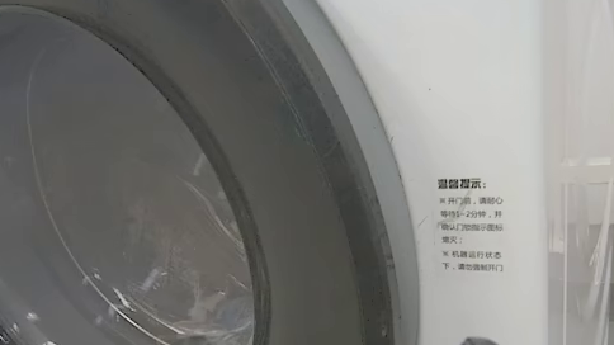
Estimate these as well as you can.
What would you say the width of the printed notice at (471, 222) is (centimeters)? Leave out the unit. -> 2.9
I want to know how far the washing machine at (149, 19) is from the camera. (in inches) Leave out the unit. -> 10.3
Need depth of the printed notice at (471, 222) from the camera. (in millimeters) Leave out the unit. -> 268
